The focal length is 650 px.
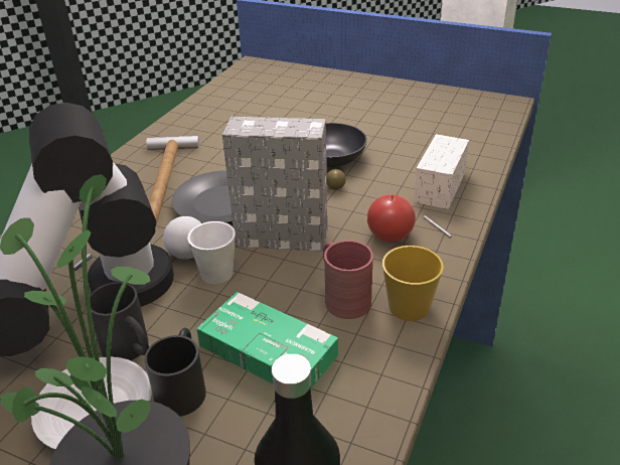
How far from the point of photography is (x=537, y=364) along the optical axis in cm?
201.7

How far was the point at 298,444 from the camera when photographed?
1.761 ft

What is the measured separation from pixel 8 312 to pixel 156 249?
27.8 centimetres

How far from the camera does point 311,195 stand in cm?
104.2

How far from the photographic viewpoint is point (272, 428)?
0.55 metres

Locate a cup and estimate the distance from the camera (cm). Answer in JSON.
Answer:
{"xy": [215, 259], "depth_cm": 100.9}

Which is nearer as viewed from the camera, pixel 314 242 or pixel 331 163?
pixel 314 242

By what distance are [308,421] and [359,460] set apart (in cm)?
28.6

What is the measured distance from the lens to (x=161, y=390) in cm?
81.6

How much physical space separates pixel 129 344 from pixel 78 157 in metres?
0.27

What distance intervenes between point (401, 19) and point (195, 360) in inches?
43.33

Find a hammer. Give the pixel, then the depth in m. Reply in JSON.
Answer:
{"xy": [166, 164], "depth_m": 1.309}

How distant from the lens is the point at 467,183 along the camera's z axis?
4.150ft

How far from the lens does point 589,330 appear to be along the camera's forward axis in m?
2.12

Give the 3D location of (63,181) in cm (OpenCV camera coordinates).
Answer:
(-32.6, -6.7, 85.5)

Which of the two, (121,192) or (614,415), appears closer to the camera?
(121,192)

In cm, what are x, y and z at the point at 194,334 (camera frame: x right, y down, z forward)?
(-17.0, 15.0, 96.0)

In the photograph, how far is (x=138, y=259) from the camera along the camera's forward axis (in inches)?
39.09

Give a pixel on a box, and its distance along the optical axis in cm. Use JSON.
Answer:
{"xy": [277, 181], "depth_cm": 103.3}

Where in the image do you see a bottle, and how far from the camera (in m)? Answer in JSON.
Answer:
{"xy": [296, 447], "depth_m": 0.537}

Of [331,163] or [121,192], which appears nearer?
[121,192]
